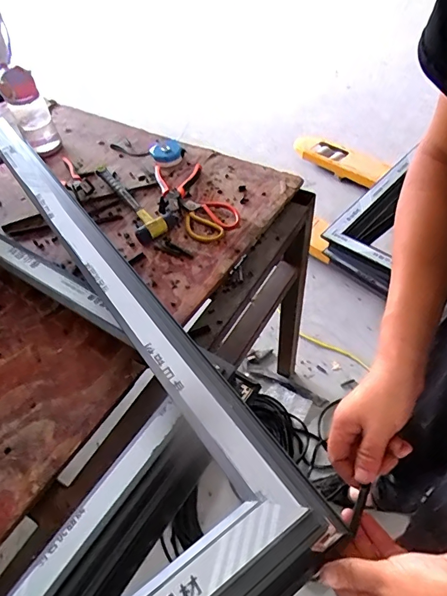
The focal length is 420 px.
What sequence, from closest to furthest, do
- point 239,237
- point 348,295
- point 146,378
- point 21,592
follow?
point 21,592 → point 146,378 → point 239,237 → point 348,295

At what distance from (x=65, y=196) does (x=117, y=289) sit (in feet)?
0.804

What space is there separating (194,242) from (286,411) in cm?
75.7

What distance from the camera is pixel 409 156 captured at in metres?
1.546

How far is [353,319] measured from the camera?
1566 mm

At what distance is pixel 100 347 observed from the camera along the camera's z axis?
2.105 ft

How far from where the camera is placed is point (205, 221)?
810 millimetres

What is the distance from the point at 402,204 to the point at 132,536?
45.2 cm

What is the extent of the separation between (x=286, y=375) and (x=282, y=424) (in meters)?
0.162

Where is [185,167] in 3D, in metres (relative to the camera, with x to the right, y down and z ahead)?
(-0.084, -0.291, 0.935)

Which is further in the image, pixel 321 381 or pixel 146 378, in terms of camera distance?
pixel 321 381

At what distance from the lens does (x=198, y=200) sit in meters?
0.849

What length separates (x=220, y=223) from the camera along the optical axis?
2.647 ft

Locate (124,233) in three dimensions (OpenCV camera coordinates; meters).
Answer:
(-0.190, -0.124, 0.803)

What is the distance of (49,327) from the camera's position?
0.668 m

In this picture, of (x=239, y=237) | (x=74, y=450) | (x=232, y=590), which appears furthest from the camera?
(x=239, y=237)

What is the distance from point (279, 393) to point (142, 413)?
2.700 feet

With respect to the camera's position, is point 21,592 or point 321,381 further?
point 321,381

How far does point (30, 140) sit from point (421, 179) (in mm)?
899

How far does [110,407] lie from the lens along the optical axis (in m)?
0.580

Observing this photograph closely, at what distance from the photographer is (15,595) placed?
0.384 meters

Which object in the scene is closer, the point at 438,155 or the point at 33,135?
the point at 438,155

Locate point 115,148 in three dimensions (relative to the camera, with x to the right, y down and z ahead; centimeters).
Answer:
(-26.1, -36.0, 101.1)
